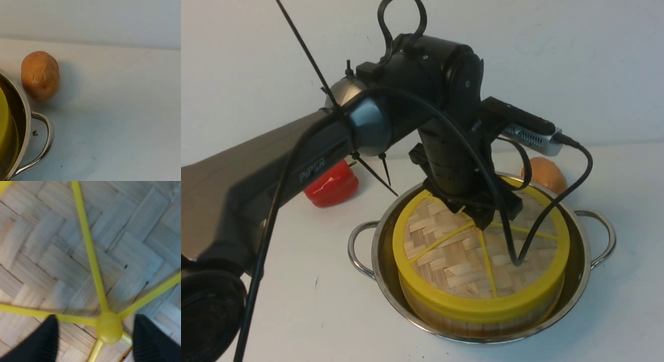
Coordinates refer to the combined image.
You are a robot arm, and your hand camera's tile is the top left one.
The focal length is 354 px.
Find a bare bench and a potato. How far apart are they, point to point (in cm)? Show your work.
Bare bench: at (172, 130), depth ≈ 54.6 cm
Potato: at (40, 75), depth ≈ 54.1 cm
Offset in the image plane ≈ 22.0 cm
Depth offset = 54.6 − 54.1 = 0.5 cm
Total distance = √(offset in the image plane² + depth offset²) = √(22.0² + 0.5²) = 22.0 cm
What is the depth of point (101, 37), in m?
0.640
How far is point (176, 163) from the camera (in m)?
0.515
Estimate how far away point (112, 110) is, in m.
0.571
